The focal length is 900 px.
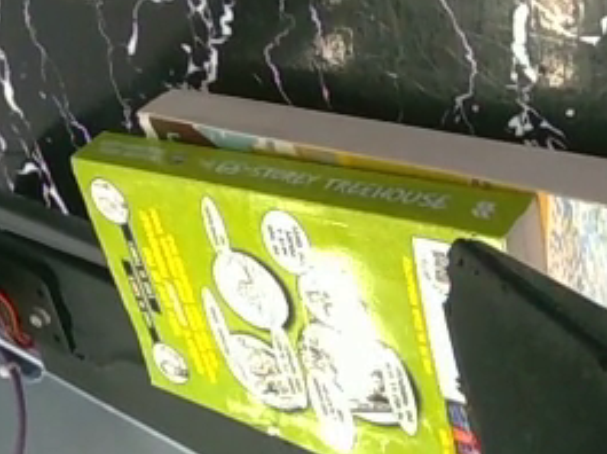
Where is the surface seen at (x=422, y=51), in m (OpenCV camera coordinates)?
(0.040, -0.059, 0.304)

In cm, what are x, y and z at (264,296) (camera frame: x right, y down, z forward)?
(-1.6, 2.6, 35.2)

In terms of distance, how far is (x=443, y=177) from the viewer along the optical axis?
299mm

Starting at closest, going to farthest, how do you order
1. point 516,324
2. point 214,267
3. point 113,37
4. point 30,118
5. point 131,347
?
point 516,324 → point 214,267 → point 113,37 → point 30,118 → point 131,347

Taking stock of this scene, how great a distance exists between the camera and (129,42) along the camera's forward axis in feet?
1.28

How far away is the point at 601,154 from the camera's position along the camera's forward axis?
0.952ft

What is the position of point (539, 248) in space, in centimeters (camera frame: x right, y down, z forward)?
(7.2, 0.6, 28.7)

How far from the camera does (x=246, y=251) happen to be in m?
0.34

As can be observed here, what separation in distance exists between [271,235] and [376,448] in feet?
0.33

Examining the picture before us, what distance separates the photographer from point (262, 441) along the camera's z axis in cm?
51.4

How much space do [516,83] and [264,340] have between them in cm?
14.6

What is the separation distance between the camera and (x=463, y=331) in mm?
146

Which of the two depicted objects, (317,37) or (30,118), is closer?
(317,37)

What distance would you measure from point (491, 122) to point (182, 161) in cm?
12.0

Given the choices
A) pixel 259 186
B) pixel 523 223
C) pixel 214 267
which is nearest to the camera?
pixel 523 223

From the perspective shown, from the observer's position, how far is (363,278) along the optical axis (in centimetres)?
31.3

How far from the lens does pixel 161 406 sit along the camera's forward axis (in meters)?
0.57

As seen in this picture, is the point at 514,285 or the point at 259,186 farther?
the point at 259,186

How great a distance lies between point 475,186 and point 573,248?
1.35 inches

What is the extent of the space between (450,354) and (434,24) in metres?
0.11

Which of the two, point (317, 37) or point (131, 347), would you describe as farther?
point (131, 347)

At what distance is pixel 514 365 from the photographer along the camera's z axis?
12.4 cm

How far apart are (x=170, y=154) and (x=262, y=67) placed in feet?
0.17
